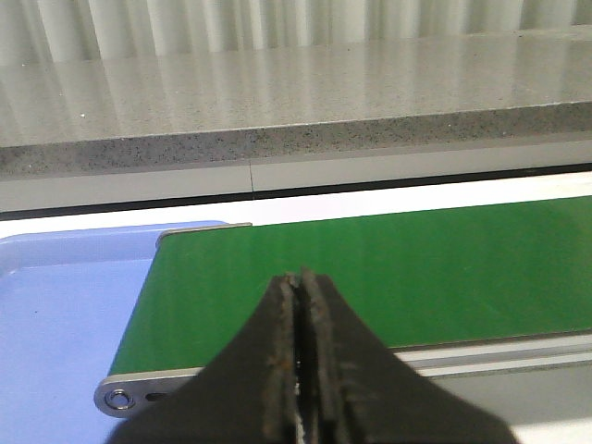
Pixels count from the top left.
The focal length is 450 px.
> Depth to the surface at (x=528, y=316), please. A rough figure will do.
26 cm.
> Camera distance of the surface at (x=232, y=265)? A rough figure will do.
Its depth is about 33 cm.
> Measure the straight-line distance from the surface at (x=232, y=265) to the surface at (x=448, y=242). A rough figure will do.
roughly 16 cm
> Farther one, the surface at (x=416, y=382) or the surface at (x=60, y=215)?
It's the surface at (x=60, y=215).
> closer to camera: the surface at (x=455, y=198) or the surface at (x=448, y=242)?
The surface at (x=448, y=242) is nearer the lens.
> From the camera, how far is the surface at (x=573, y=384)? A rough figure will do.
About 30 cm.
